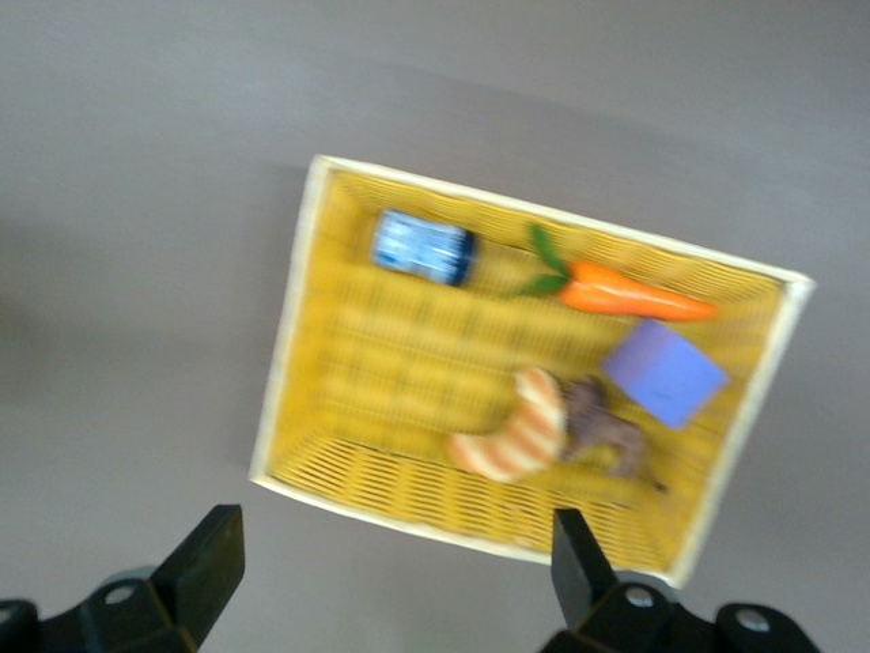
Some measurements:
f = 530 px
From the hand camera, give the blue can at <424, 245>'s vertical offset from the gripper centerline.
up by 9.5 cm
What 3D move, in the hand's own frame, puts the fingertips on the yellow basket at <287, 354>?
left by 10.4 cm; up by 1.2 cm; forward by 24.7 cm
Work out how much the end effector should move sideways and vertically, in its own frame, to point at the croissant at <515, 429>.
right by 8.2 cm; down by 6.5 cm
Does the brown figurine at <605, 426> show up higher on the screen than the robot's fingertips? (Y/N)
Y
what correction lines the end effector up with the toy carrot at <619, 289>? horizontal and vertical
right by 16.4 cm; up by 6.1 cm
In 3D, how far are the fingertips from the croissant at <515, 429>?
31.7 cm
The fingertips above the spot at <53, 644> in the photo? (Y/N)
Y
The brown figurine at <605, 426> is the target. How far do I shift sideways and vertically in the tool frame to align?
right by 16.3 cm; down by 6.3 cm
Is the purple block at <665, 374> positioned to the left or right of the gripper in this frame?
right
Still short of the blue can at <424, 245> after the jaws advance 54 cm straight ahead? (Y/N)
N
